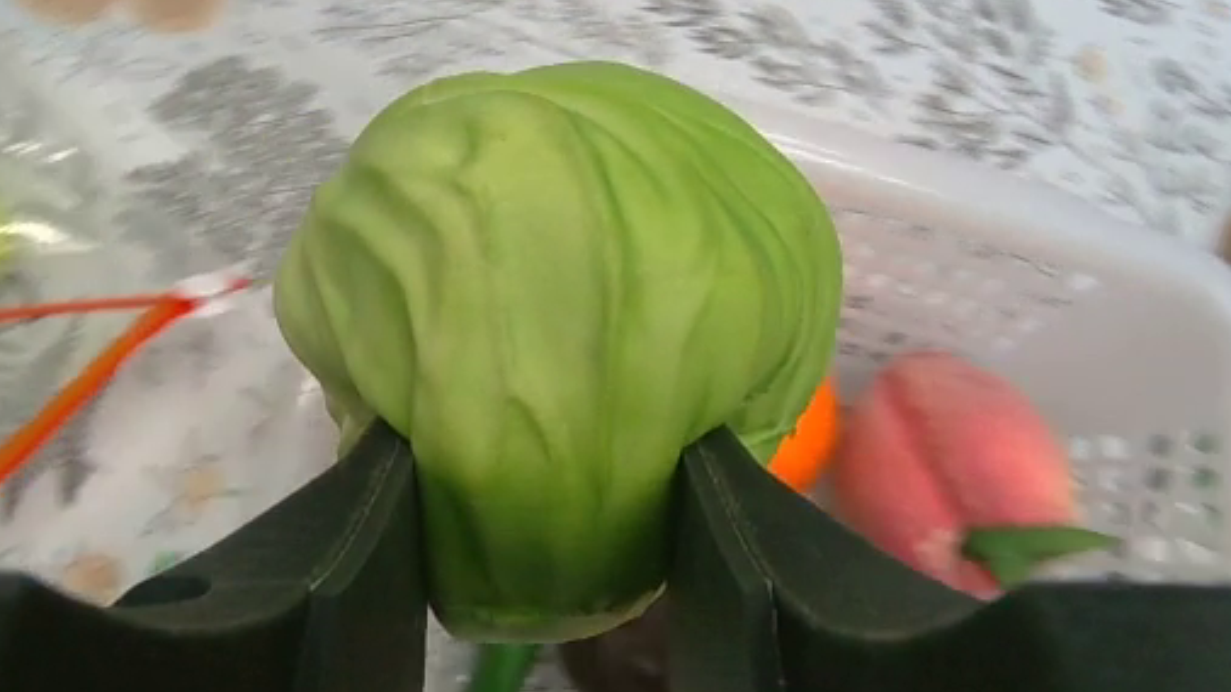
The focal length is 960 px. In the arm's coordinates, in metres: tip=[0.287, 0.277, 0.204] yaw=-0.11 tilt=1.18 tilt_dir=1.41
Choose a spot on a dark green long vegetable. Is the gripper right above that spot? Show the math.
Dark green long vegetable: pixel (501, 668)
Where the gripper would land: (555, 412)
Gap right in the image: about 0.004 m
Gap up in the image: about -0.050 m
Image right, in the arm's axes = (cos(yaw), sin(yaw)) = (cos(-0.11), sin(-0.11)) = (0.994, -0.110)
Image up, in the arm's axes = (-sin(yaw), cos(yaw)) = (0.110, 0.994)
Move = gap right * image right + gap up * image up = 0.004 * (0.994, -0.110) + (-0.050) * (0.110, 0.994) = (-0.002, -0.050) m
Goal = tip + move = (0.287, 0.277) + (-0.002, -0.050) = (0.285, 0.227) m
Length of the move = sqrt((-0.002)^2 + (-0.050)^2) = 0.050 m
Lined up (within 0.02 m)? 0.050 >= 0.02, so no
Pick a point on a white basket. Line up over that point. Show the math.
White basket: pixel (1137, 341)
Where the gripper would land: (555, 412)
Gap right in the image: about 0.188 m
Gap up in the image: about 0.046 m
Image right, in the arm's axes = (cos(yaw), sin(yaw)) = (cos(-0.11), sin(-0.11)) = (0.994, -0.110)
Image up, in the arm's axes = (-sin(yaw), cos(yaw)) = (0.110, 0.994)
Move = gap right * image right + gap up * image up = 0.188 * (0.994, -0.110) + 0.046 * (0.110, 0.994) = (0.192, 0.025) m
Goal = tip + move = (0.287, 0.277) + (0.192, 0.025) = (0.479, 0.302) m
Length of the move = sqrt(0.192^2 + 0.025^2) = 0.194 m
Already lined up (within 0.02 m)? 0.194 >= 0.02, so no
